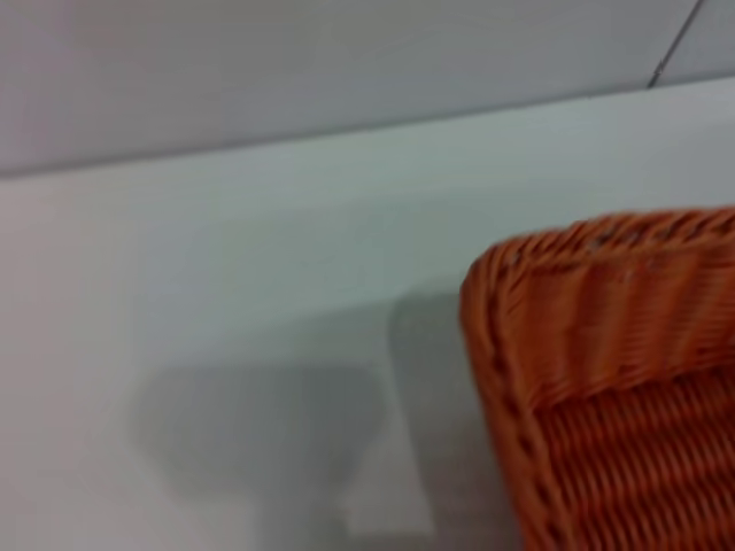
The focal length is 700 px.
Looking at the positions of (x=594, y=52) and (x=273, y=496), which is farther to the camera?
(x=594, y=52)

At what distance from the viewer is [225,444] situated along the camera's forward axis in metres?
0.27

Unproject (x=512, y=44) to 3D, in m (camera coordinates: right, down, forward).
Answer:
(0.074, -0.114, 0.343)

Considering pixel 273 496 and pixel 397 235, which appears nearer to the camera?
pixel 273 496

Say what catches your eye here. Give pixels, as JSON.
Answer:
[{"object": "orange basket", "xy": [609, 344]}]

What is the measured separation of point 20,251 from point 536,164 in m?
0.25

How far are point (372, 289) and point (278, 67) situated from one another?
11.0 cm

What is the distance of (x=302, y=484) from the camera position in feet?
0.88

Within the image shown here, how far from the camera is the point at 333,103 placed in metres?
0.35

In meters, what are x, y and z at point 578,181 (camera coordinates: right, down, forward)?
(0.111, -0.049, 0.357)

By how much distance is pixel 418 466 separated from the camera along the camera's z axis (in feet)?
0.90

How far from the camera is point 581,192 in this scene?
1.158 feet

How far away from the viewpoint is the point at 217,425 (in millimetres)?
278

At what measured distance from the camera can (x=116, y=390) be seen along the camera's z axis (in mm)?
283

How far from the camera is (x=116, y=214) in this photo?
0.33 meters

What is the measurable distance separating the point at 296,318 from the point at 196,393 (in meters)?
0.05

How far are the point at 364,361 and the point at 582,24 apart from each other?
0.20m
